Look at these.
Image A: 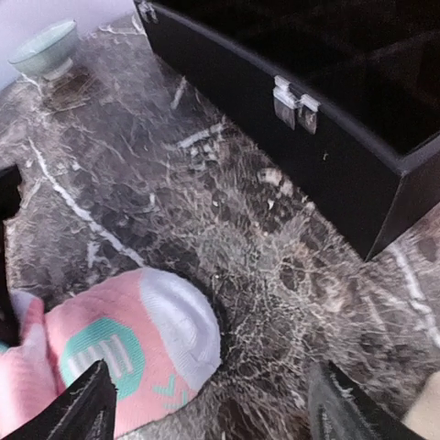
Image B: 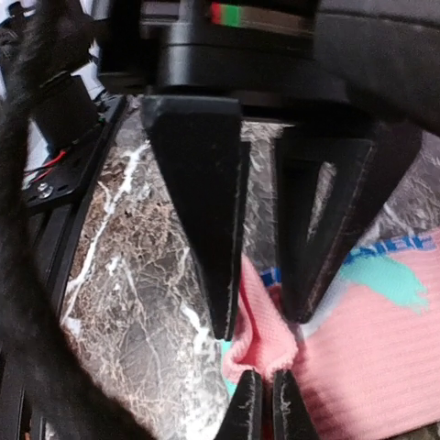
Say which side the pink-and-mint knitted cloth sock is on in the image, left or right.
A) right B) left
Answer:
A) right
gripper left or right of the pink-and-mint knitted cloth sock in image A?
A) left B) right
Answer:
B) right
